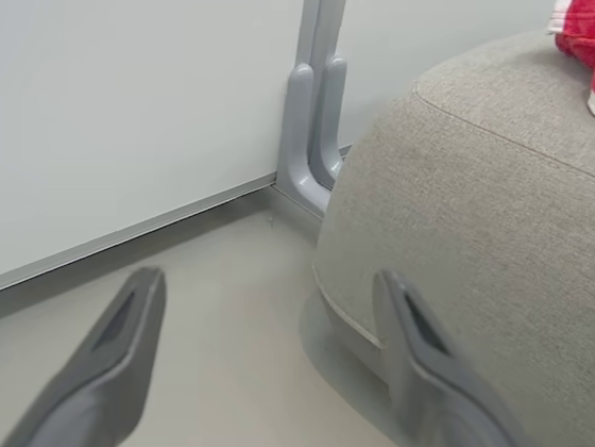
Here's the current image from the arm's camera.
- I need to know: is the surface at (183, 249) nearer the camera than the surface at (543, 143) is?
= no
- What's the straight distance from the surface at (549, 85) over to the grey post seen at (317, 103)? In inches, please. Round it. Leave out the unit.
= 15
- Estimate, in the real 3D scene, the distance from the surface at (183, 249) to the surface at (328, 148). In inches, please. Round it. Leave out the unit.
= 10
